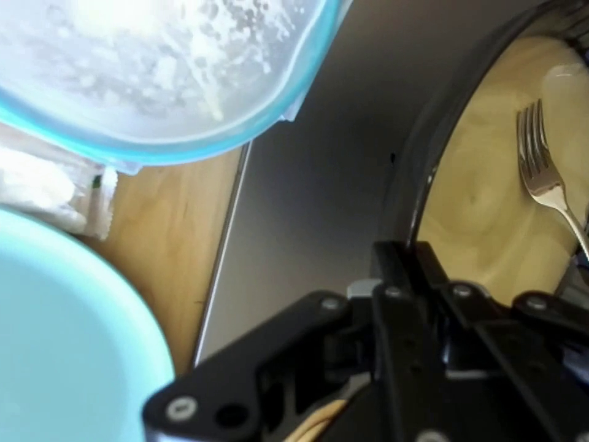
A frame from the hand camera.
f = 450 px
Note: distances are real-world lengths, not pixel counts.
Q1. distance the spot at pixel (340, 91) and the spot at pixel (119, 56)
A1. 14.4 centimeters.

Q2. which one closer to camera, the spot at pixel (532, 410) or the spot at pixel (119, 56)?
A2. The spot at pixel (532, 410).

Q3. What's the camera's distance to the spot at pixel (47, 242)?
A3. 23.7 centimeters.

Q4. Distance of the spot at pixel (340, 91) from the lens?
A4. 28.1 centimeters.

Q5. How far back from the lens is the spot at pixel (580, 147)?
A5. 23.2 centimeters.

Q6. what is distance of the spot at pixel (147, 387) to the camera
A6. 27.9 centimeters.

